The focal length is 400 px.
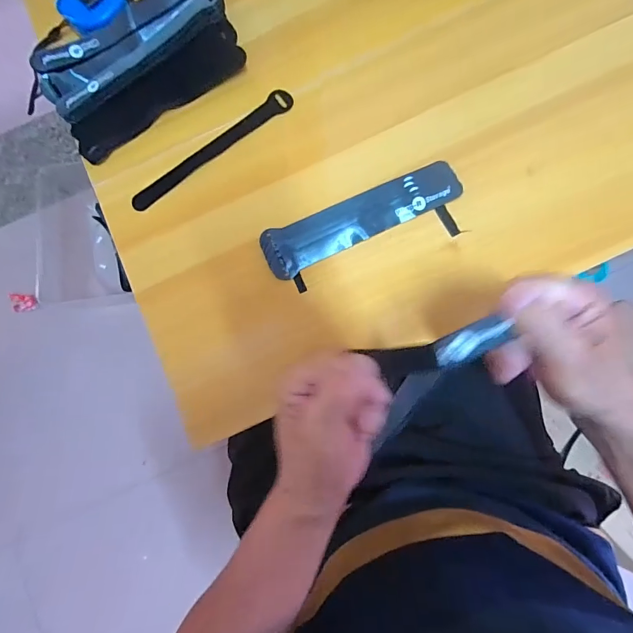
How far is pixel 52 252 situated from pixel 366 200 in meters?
0.85

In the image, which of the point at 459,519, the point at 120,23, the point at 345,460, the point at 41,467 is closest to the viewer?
the point at 345,460

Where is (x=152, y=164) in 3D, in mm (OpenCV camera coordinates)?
(-174, -162, 427)

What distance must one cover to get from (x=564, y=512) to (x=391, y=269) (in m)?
0.28

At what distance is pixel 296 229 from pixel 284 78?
16.9 centimetres

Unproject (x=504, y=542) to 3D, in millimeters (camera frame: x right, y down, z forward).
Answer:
(144, 173, 308)

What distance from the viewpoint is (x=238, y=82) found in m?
0.43

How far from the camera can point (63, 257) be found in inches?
37.63

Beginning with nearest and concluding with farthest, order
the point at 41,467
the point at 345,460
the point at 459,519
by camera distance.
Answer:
the point at 345,460, the point at 459,519, the point at 41,467

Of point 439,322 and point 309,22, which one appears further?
point 309,22

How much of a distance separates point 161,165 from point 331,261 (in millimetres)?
211

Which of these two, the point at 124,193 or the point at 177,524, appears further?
the point at 177,524

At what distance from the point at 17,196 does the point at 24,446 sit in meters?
0.61

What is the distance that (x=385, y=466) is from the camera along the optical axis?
41.4 cm

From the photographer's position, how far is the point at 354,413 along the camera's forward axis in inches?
10.00

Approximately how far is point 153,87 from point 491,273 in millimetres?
396

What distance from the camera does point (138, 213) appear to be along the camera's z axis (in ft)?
1.37

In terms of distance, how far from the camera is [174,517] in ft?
3.41

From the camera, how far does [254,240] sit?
400 millimetres

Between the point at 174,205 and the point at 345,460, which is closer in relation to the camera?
the point at 345,460

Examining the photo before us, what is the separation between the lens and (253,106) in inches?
16.76

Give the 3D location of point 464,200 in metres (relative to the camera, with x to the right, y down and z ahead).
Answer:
(0.145, -0.113, 0.392)

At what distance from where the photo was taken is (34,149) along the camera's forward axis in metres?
1.01
